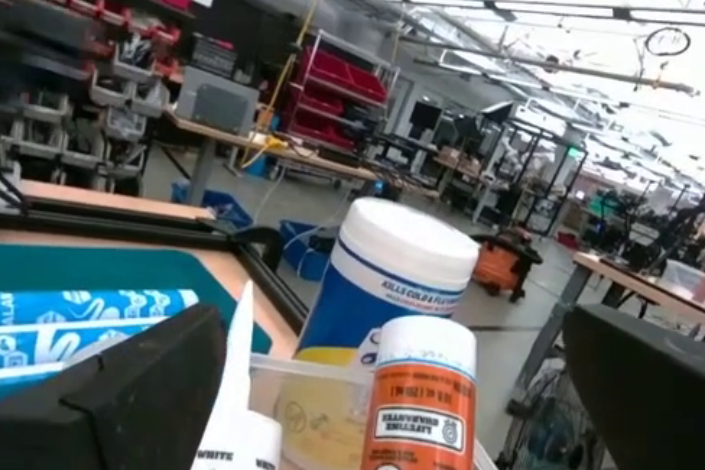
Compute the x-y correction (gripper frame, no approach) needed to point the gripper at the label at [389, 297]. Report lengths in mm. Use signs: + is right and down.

[17, 100]

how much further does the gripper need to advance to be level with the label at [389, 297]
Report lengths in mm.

195

